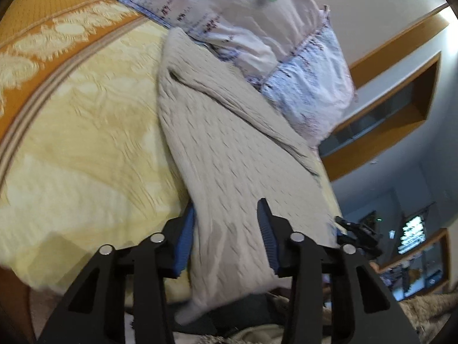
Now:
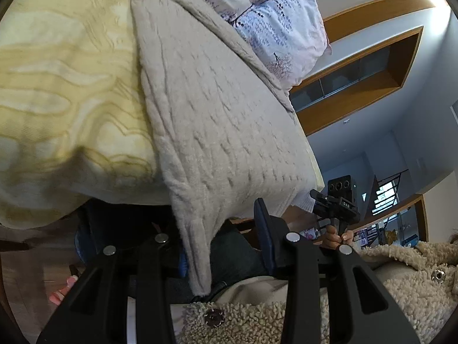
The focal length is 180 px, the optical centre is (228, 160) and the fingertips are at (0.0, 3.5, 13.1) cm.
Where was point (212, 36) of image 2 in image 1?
[240, 122]
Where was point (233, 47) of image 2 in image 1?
[261, 128]
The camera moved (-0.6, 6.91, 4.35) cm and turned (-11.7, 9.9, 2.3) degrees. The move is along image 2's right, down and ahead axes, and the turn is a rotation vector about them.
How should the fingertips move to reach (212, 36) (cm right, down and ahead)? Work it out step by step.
Match in image 1: (240, 122)
Lens distortion: too large to triangulate
Estimated depth ≈ 20.5 cm
Right of the camera ≈ -2.2 cm
Down from the camera ≈ -17.2 cm
From the fingertips = (right, down, depth) - fingertips = (-2.2, -17.2, 20.5) - (0.0, 3.5, 13.1) = (-2.2, -20.7, 7.4) cm
Between the fingers? no
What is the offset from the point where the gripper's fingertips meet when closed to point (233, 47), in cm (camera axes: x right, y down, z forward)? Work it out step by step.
Match in image 1: (261, 128)
Lens distortion: too large to triangulate
Estimated depth ≈ 26.0 cm
Right of the camera ≈ 0.8 cm
Down from the camera ≈ -19.1 cm
From the fingertips = (right, down, depth) - fingertips = (0.8, -19.1, 26.0) - (0.0, 3.5, 13.1) = (0.8, -22.6, 12.9) cm
Between the fingers? no
